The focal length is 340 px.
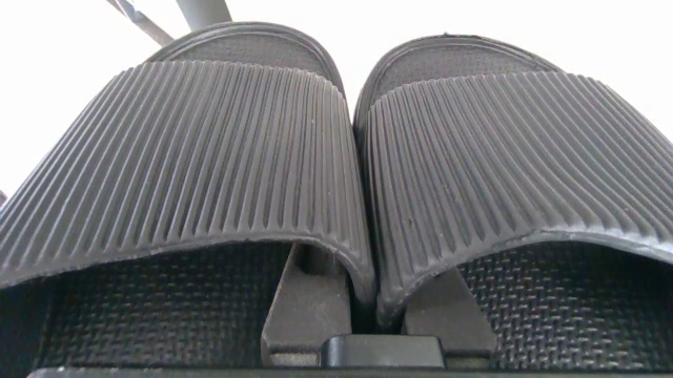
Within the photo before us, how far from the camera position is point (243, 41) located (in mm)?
134

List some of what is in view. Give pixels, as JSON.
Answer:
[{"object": "black slippers", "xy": [242, 137]}]

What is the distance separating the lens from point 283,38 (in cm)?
14.0

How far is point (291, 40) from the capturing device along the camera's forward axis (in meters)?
0.140
